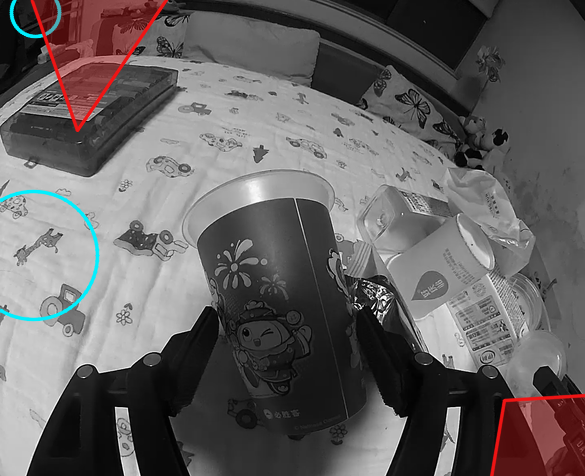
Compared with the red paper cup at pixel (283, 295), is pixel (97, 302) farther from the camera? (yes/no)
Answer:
yes
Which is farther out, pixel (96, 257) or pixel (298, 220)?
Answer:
pixel (96, 257)
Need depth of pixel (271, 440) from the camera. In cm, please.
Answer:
11.2 centimeters
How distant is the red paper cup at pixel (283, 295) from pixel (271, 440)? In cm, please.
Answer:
10.1 centimeters
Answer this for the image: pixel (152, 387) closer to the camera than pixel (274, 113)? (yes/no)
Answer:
yes
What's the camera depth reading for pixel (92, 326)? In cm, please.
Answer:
11.1 centimeters
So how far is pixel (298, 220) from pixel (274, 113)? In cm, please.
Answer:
29.1 centimeters
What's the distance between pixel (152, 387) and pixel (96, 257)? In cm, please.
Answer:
13.2 centimeters
